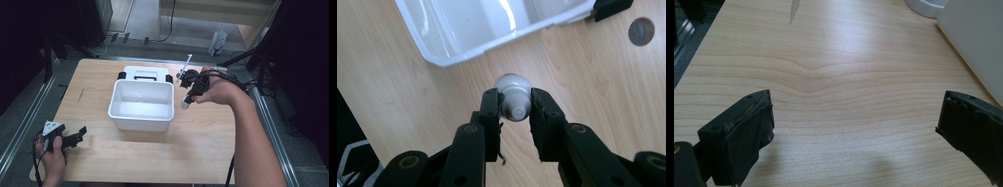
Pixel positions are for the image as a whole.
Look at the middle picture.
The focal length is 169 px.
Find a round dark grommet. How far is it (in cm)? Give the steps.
Location: (641, 32)
Edge pixels: (631, 41), (651, 21)
Size in pixels = sqrt((651 - 631)^2 + (41 - 21)^2) = 28 px
Physical size: about 4.8 cm
Depth = focal length * physical size / size in pixels = 169 * 4.8 / 28 = 29.0 cm
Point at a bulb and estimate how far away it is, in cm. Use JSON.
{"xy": [512, 91], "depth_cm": 10.5}
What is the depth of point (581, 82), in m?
0.30
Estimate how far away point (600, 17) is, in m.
0.28
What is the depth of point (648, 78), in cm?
31.0
